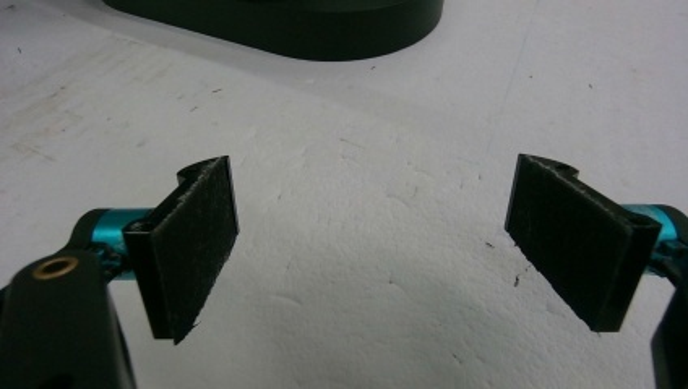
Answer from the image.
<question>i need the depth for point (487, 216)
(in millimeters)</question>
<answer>139 millimetres</answer>
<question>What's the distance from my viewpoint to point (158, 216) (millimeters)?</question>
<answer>70 millimetres</answer>
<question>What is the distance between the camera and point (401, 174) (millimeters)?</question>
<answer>154 millimetres</answer>
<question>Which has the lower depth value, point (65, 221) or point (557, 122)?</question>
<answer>point (65, 221)</answer>
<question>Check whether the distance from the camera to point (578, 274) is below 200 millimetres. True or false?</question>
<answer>true</answer>
